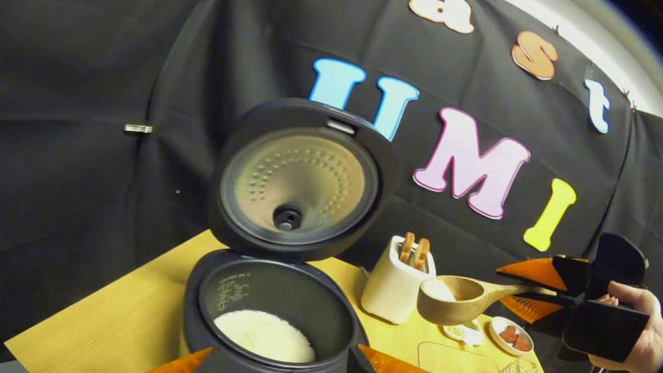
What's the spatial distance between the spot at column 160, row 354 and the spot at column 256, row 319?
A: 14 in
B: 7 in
B
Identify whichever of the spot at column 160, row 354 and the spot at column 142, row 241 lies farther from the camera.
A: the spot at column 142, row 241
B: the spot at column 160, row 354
A
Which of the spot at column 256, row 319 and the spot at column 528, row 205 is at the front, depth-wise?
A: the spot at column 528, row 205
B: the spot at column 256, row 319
B
